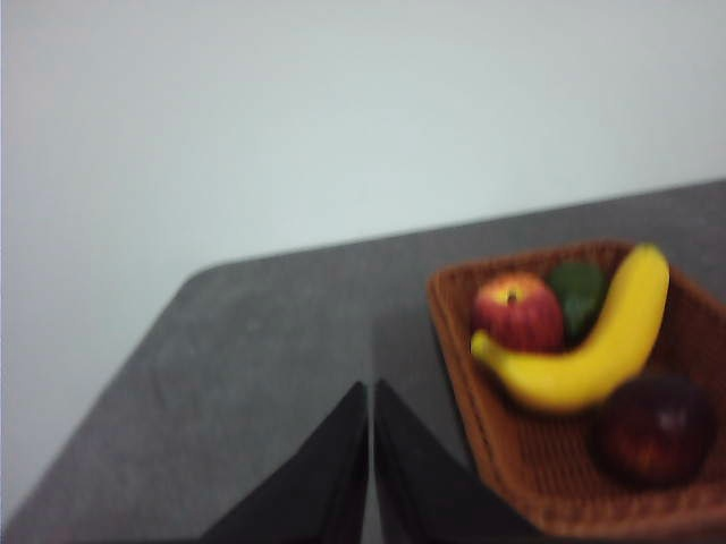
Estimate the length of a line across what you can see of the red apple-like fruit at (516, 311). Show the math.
Real span ≈ 6.3 cm
Edges: (472, 311), (560, 311)
Span in pixels = 560 − 472 = 88 px
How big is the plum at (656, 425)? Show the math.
Real span ≈ 6.5 cm
Edges: (627, 481), (683, 376)
Span in pixels = √((683 − 627)² + (481 − 376)²) = 119 px
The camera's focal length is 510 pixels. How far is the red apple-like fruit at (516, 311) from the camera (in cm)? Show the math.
Distance = focal length × real span / span in pixels = 510 × 6.3 / 88 = 36.5 cm
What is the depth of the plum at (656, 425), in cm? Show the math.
Distance = focal length × real span / span in pixels = 510 × 6.5 / 119 = 27.9 cm
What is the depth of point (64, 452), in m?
0.427
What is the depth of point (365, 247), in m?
0.733
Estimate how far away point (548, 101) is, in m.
0.682
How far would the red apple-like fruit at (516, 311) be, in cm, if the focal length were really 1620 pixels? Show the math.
Distance = focal length × real span / span in pixels = 1620 × 6.3 / 88 = 116.0 cm
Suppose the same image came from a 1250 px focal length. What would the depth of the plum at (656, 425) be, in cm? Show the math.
Distance = focal length × real span / span in pixels = 1250 × 6.5 / 119 = 68.3 cm
